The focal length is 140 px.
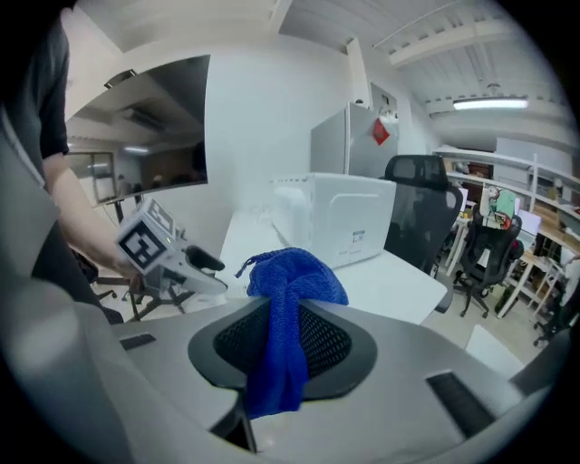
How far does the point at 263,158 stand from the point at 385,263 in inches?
44.19

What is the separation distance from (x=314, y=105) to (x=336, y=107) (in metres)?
0.258

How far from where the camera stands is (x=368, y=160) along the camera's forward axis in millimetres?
742

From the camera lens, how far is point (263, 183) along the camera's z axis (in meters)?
1.141

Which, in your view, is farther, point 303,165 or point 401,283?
point 303,165

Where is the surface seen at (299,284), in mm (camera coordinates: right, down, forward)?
(9, 44, 106)

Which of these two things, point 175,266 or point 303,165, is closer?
point 175,266

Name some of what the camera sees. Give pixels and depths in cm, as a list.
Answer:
- bunched blue cloth (286, 304): 9.8 cm

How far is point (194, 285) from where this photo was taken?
7.32 inches

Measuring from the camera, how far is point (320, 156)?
1.002m

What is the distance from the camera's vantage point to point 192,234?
3.611 ft

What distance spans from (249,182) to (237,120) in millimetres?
535

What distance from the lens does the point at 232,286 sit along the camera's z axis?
31.8 centimetres

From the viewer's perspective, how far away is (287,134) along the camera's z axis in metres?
1.050

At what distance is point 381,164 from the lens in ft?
2.547

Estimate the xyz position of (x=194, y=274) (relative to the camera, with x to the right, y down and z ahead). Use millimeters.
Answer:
(-149, 71, 188)

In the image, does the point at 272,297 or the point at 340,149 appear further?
the point at 340,149

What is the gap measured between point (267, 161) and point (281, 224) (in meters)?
0.835
